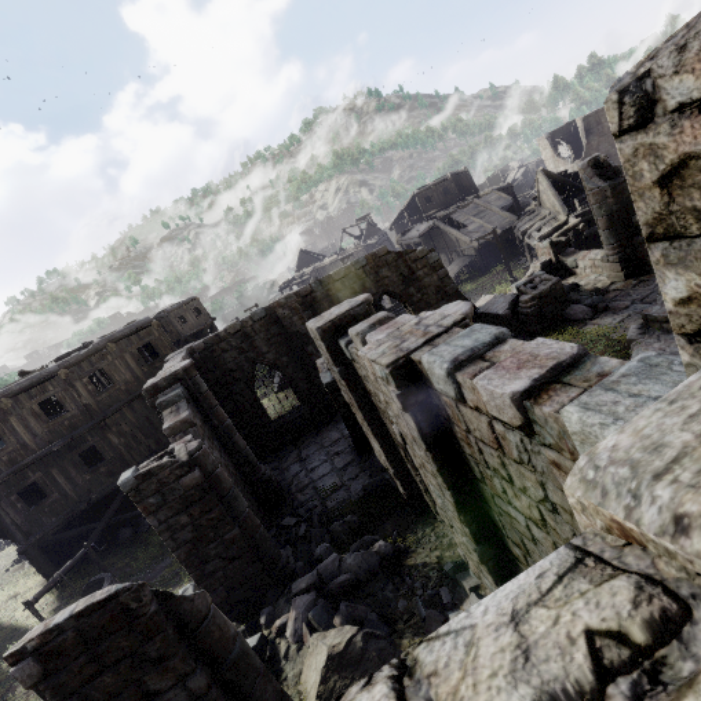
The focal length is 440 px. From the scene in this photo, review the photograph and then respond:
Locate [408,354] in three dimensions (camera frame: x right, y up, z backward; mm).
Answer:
(748, -45, -5528)

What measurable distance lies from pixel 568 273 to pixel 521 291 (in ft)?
21.2

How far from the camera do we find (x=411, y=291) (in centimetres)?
2136

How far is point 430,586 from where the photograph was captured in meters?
8.73

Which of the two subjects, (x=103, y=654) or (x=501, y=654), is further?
(x=103, y=654)

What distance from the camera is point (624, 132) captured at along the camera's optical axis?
1.16m

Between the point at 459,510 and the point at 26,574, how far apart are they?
24.8 meters

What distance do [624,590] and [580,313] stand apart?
19058mm

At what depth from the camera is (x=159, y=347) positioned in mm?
22859

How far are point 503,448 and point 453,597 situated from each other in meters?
4.99

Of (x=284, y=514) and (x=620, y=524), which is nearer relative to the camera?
(x=620, y=524)

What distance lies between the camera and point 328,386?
1339 centimetres

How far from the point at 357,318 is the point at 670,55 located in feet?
30.0

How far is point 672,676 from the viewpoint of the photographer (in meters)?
0.61

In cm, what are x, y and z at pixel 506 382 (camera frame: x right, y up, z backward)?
(130, -26, -357)

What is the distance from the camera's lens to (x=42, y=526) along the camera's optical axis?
19584mm

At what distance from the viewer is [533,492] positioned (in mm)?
4192

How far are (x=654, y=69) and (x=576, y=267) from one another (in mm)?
24018

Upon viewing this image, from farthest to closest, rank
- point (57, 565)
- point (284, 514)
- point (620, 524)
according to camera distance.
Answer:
point (57, 565)
point (284, 514)
point (620, 524)

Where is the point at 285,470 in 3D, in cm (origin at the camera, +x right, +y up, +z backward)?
(-258, -489, -1850)

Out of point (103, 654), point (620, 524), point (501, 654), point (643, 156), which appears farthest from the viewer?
point (103, 654)

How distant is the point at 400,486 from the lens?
11.3 meters

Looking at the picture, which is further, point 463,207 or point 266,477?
point 463,207
